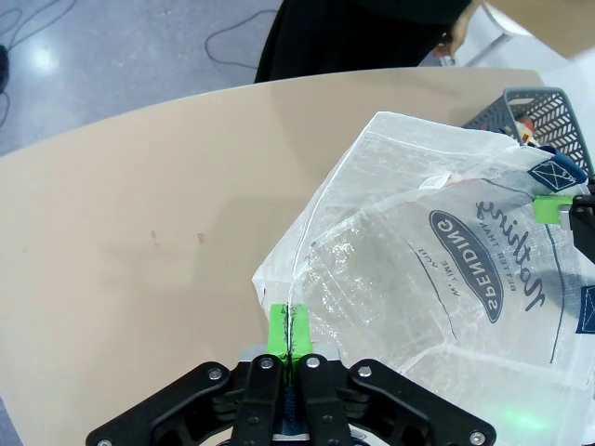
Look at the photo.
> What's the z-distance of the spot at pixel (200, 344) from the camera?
Roughly 38.4 centimetres from the viewpoint.
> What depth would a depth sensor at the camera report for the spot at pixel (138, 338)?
Depth: 36.7 centimetres.
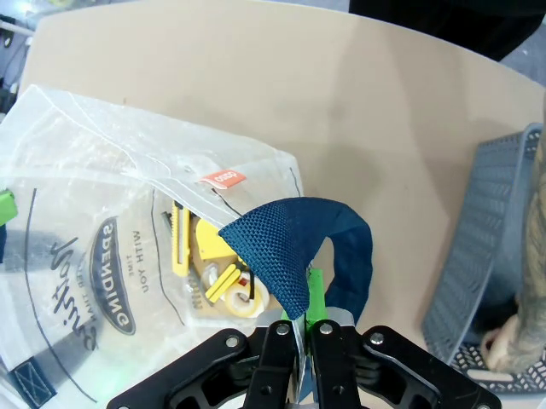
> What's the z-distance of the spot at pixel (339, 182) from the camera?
Roughly 38.7 centimetres from the viewpoint.
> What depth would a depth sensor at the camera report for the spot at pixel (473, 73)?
Depth: 32.1 centimetres.
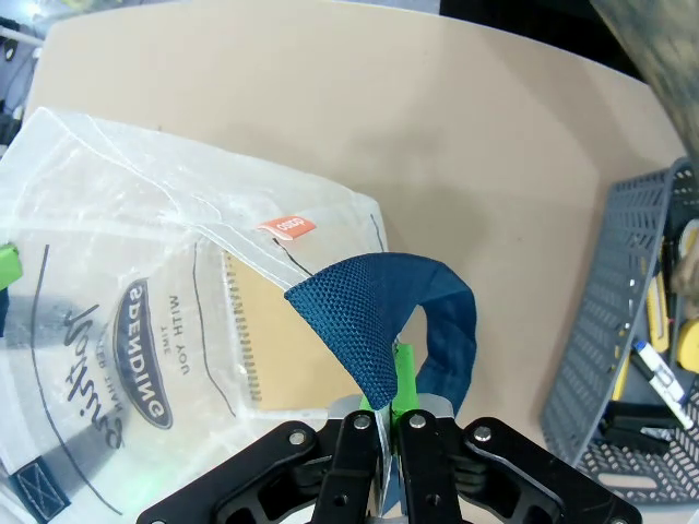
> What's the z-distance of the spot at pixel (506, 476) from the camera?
Roughly 8.2 centimetres from the viewpoint.
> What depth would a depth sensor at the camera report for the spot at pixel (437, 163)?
Depth: 37.9 centimetres.
